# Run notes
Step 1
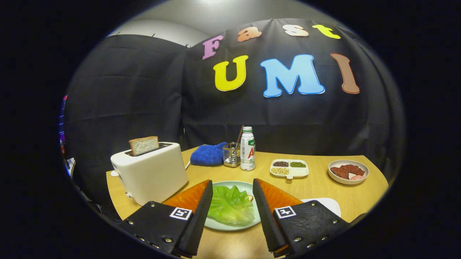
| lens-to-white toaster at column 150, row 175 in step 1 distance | 0.223 m |
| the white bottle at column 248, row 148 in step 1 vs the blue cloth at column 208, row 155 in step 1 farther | The blue cloth |
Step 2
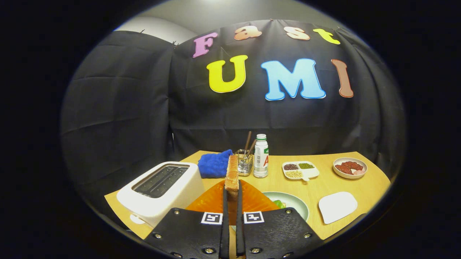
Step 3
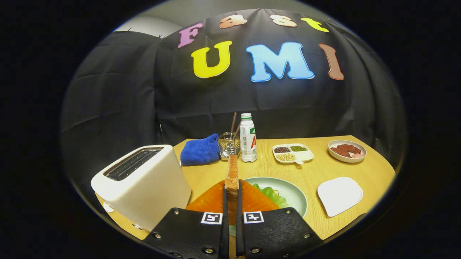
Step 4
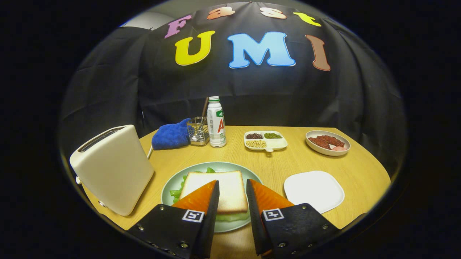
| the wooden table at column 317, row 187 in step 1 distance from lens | 0.265 m |
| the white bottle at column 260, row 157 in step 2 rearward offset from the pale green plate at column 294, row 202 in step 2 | 0.193 m |
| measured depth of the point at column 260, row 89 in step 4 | 0.580 m |
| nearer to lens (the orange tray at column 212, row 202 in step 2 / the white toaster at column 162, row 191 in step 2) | The orange tray |
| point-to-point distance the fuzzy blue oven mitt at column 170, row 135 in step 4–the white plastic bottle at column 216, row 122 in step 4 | 0.214 m |
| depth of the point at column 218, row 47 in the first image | 0.833 m |
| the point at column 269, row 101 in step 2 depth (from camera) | 0.648 m |
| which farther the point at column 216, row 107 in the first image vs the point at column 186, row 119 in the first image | The point at column 186, row 119 in the first image |
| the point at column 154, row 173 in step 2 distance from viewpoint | 0.225 m |
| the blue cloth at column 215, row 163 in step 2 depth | 0.518 m |
